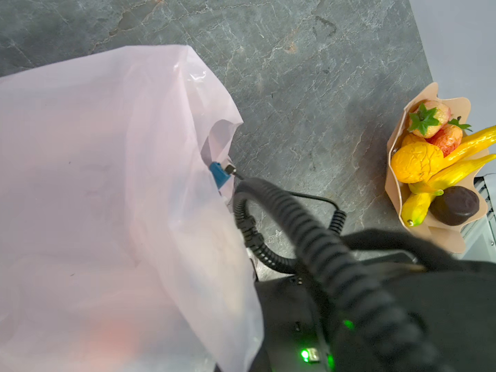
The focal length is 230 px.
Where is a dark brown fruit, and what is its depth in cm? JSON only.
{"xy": [453, 207], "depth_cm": 37.5}
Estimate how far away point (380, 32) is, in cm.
40.7
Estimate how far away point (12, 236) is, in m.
0.208
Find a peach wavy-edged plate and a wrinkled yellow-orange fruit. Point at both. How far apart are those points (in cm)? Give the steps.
Peach wavy-edged plate: pixel (444, 234), depth ≈ 39.6 cm
Wrinkled yellow-orange fruit: pixel (416, 161), depth ≈ 36.2 cm
Difference in the image plane ≈ 13.3 cm
Depth difference = 39.6 - 36.2 = 3.4 cm
Distance = √(difference in the image plane² + depth difference²) = √(13.3² + 3.4²) = 13.7 cm
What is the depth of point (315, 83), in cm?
35.0
